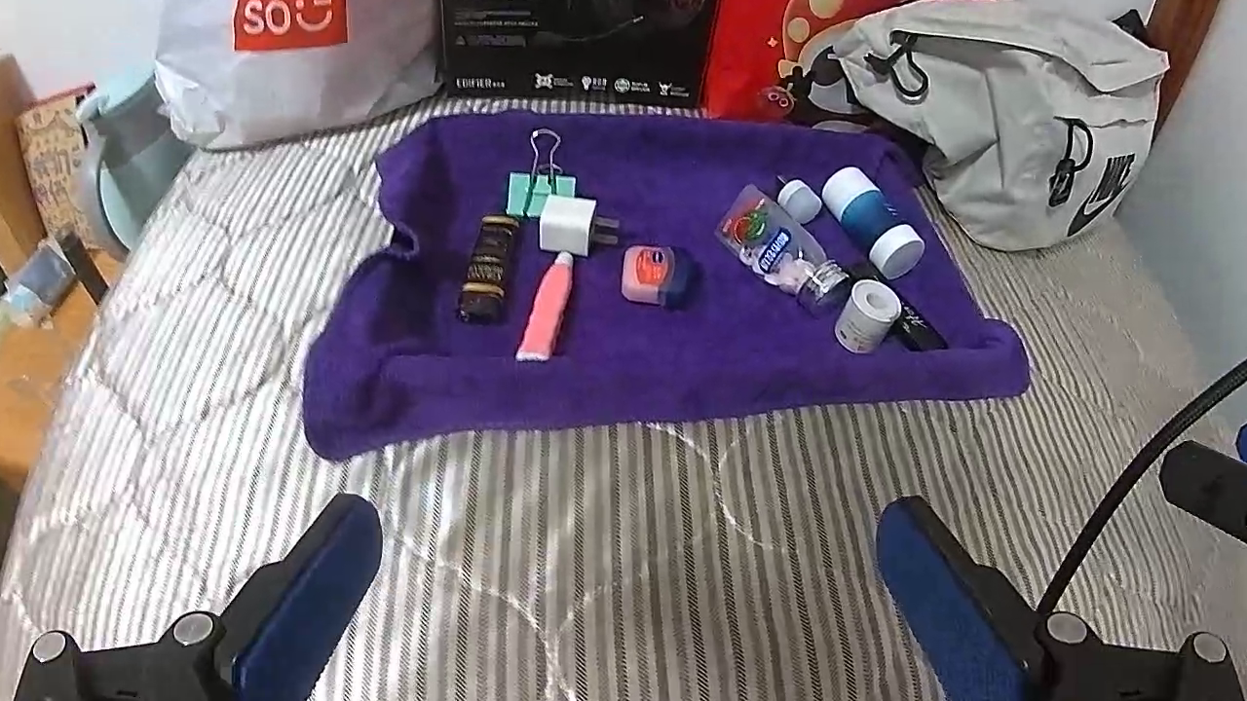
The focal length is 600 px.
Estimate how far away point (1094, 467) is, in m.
0.29
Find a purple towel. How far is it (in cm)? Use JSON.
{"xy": [737, 365], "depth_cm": 26.8}
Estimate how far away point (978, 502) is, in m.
0.27
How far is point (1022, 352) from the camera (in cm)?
31.7
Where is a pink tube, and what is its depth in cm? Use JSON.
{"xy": [547, 316], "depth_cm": 30.1}
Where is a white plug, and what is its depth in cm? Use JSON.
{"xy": [569, 224], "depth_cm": 32.8}
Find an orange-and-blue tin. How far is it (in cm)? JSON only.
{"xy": [657, 277], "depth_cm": 31.7}
